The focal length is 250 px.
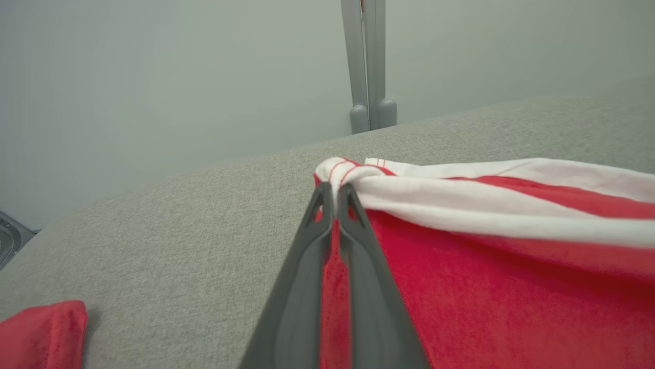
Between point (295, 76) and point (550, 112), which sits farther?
point (295, 76)

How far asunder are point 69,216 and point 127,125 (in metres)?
0.325

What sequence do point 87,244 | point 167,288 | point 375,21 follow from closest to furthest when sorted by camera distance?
1. point 167,288
2. point 87,244
3. point 375,21

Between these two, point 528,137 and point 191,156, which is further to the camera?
point 191,156

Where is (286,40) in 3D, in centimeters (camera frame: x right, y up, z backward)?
(-7.1, 23.7, -43.3)

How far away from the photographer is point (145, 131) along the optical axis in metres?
0.516

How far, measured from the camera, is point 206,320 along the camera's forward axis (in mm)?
134

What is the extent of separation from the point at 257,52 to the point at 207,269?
40.1cm

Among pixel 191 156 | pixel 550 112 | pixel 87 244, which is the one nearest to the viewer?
pixel 87 244

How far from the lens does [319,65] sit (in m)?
0.469

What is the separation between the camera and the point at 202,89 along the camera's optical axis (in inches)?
18.62

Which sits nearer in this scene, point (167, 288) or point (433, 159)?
point (167, 288)

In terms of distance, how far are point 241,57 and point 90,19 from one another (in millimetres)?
239

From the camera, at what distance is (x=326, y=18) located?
1.371 ft

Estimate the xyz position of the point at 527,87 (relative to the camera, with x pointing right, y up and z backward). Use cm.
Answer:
(44.9, 19.5, -54.2)

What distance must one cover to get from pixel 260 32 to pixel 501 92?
519mm

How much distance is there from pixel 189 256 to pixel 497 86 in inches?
25.28

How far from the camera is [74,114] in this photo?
473 mm

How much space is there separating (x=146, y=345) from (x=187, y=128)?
0.480 meters

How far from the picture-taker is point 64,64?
1.352 ft

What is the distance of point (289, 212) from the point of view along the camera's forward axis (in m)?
0.184

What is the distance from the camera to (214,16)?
396mm

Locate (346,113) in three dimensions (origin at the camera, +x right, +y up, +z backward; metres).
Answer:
(0.043, 0.136, -0.543)
